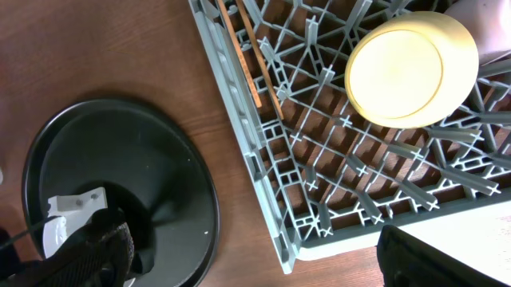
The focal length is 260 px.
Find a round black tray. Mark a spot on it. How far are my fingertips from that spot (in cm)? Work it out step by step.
Where the fingertips would meet: pixel (252, 237), depth: about 9.5 cm
Round black tray: pixel (110, 144), depth: about 42.4 cm
Forward = object depth - fingertip depth = 42.4 - 9.5 = 32.9 cm
Right of the fingertips: about -23.4 cm
Down from the fingertips: about -3.2 cm
Distance = sqrt(forward^2 + right^2 + down^2) = sqrt(32.9^2 + (-23.4)^2 + (-3.2)^2) = 40.5 cm
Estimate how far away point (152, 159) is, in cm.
41.2
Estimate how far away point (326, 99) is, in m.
0.348
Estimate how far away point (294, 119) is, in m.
0.358
